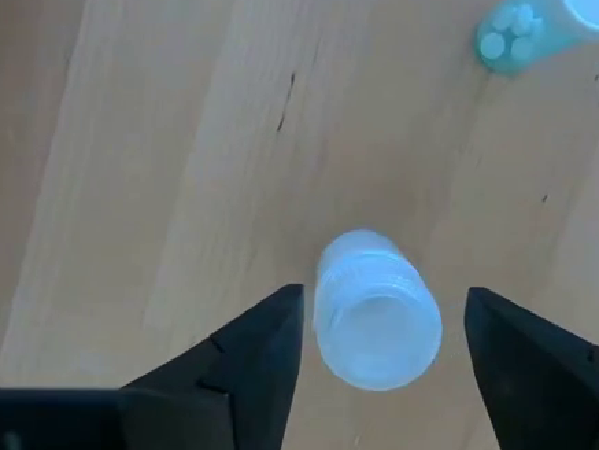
Prompt: How much distance separates the camera from pixel [573, 221]? A rough figure will do.
Response: 6 inches.

Prompt: At what distance from the camera does pixel [29, 259] appear? A rough figure will do.
Response: 7 inches.

Prompt: Say the depth of pixel [261, 312]. A rough figure will do.
Response: 3 inches.

Prompt: If I drew a straight line from pixel [29, 259] to pixel [429, 375], how long would it be? A rough figure will do.
Response: 6 inches.

Prompt: Quick one: depth of pixel [429, 375]? A rough figure will do.
Response: 7 inches.

Prompt: Pixel [366, 277] is how far from the camera? A rough figure will do.
Response: 4 inches.

Prompt: the depth at pixel [289, 216]? A rough figure will do.
Response: 7 inches.

